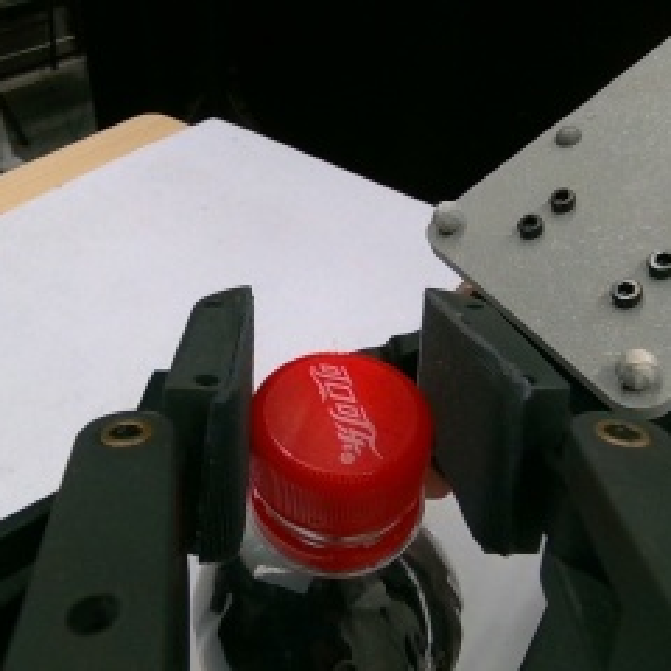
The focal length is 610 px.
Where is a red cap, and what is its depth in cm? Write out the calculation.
Position in the image: (339, 431)
Edge pixels: (335, 577), (345, 354)
Size in the image = √((345 - 335)² + (577 - 354)²) = 223 px
Physical size ≈ 3.5 cm
Distance from the camera = focal length · physical size / size in the image = 610 · 3.5 / 223 = 9.6 cm
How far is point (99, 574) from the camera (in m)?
0.053
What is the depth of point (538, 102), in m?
0.822
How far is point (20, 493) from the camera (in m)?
0.323
